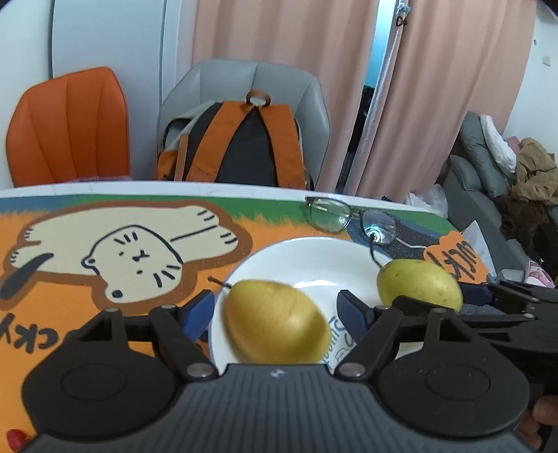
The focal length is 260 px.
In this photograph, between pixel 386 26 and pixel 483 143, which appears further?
pixel 483 143

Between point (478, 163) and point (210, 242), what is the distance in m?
1.999

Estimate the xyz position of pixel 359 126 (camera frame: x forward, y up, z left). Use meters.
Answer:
(1.489, 0.670, -0.524)

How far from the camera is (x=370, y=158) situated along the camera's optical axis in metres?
1.536

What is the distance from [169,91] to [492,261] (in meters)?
1.846

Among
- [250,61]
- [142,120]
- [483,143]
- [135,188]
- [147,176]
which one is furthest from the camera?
[483,143]

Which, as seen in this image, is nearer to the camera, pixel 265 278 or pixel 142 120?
pixel 265 278

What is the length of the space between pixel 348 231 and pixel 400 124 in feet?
4.612

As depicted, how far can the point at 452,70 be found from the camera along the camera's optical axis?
3.734 ft

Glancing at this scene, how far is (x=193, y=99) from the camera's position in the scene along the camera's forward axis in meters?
0.617

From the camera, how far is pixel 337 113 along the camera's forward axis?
1.346 m

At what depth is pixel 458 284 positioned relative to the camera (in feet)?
0.617

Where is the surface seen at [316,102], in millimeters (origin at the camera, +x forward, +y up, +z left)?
(615, 341, -106)

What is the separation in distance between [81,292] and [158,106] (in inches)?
31.71

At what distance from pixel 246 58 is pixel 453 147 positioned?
5.436 feet

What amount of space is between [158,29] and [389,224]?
903 millimetres

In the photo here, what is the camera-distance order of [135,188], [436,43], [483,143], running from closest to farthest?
1. [135,188]
2. [436,43]
3. [483,143]

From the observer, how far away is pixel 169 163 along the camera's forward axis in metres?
0.564

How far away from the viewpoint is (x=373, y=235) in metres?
0.341

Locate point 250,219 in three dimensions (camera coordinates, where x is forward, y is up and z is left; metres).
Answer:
(0.330, 0.017, 0.033)

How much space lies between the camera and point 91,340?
69 millimetres

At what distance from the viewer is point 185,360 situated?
0.063 meters

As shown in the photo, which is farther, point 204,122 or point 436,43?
point 436,43
